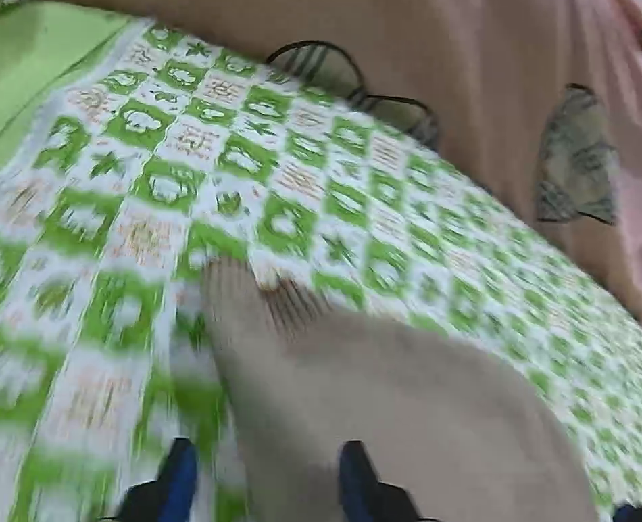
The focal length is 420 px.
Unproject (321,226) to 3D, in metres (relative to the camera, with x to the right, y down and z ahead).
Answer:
(0.000, -0.024, 0.296)

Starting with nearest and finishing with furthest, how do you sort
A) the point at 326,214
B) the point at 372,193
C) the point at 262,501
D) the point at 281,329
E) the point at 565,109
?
the point at 262,501 < the point at 281,329 < the point at 326,214 < the point at 372,193 < the point at 565,109

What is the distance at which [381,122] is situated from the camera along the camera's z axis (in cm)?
42.3

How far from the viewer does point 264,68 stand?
39.3cm

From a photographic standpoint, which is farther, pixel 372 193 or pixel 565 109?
pixel 565 109

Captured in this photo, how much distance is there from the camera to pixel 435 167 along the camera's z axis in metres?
0.437

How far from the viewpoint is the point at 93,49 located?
11.63 inches

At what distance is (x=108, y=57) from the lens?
0.971 feet

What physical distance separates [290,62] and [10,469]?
1.374 ft

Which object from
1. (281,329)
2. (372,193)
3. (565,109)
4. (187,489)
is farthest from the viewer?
(565,109)

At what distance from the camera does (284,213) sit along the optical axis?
28.4 centimetres

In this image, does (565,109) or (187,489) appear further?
(565,109)

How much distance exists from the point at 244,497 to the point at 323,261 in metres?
0.162

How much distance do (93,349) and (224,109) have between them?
0.232m

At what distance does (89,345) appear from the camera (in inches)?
6.41

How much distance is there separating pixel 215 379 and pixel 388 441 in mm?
86

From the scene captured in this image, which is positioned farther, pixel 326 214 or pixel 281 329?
pixel 326 214

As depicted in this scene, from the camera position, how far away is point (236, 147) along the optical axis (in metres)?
0.299

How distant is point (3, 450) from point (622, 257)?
2.537 ft

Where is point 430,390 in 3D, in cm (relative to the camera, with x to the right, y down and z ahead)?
(6.0, 6.7, 21.3)

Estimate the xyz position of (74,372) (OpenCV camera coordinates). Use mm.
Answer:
(-104, 44, 151)

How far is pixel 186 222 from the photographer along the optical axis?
0.237 metres

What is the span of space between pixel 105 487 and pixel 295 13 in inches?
16.54
